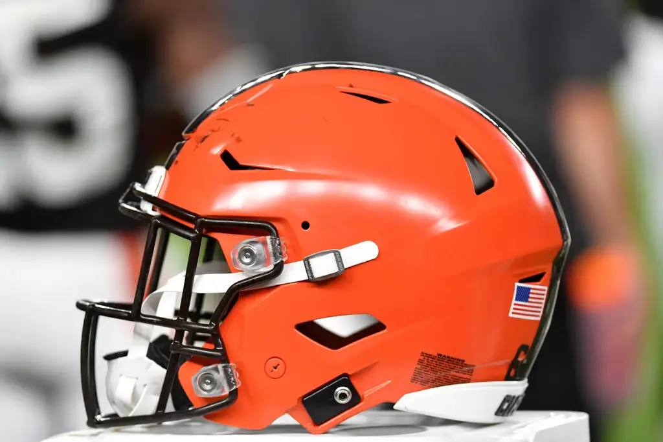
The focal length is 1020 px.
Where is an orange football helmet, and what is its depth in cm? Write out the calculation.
Position in the image: (336, 258)
Edge pixels: (84, 325), (558, 201)
Apparent size = √((558 - 84)² + (325 - 201)²) = 490 px
Physical size ≈ 33.5 cm
Distance = focal length × physical size / apparent size = 1020 × 33.5 / 490 = 69.7 cm
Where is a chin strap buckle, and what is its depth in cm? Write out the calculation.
Position in the image: (324, 265)
Edge pixels: (305, 269), (342, 260)
Apparent size = √((342 - 305)² + (269 - 260)²) = 38 px
Physical size ≈ 2.5 cm
Distance = focal length × physical size / apparent size = 1020 × 2.5 / 38 = 67.1 cm
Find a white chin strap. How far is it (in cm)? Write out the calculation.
Position in the image: (162, 302)
Edge pixels: (106, 380), (370, 241)
Apparent size = √((370 - 106)² + (380 - 241)²) = 298 px
Physical size ≈ 21.2 cm
Distance = focal length × physical size / apparent size = 1020 × 21.2 / 298 = 72.6 cm
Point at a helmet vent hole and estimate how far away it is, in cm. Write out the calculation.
Position in the image: (340, 330)
Edge pixels: (297, 330), (386, 326)
Apparent size = √((386 - 297)² + (330 - 326)²) = 89 px
Physical size ≈ 6.3 cm
Distance = focal length × physical size / apparent size = 1020 × 6.3 / 89 = 72.2 cm
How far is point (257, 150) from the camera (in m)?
0.702
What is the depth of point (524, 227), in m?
0.710
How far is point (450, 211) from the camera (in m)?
0.692
